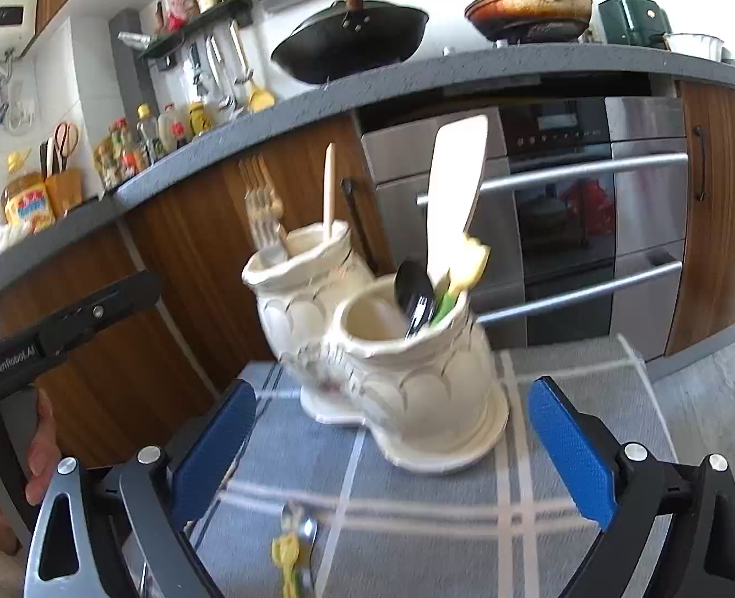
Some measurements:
**How far apart, point to point, are the black spoon near [415, 292] and the pale flat spatula near [456, 187]?**
about 65 millimetres

**At what distance from the camera does the yellow-green handle near [294, 551] appear?**
about 176 millimetres

**For this image, determine the depth of point [643, 339].**
about 570 millimetres

**What's the camera's distance to the cream ceramic holder near [420, 369]?**
about 167 millimetres

**dist the yellow-green handle near [294, 551] to the cream ceramic holder near [420, 369]?**
about 154 millimetres

**Hey, which is nearer the camera, the black spoon near [415, 292] or point [377, 120]?**
the black spoon near [415, 292]

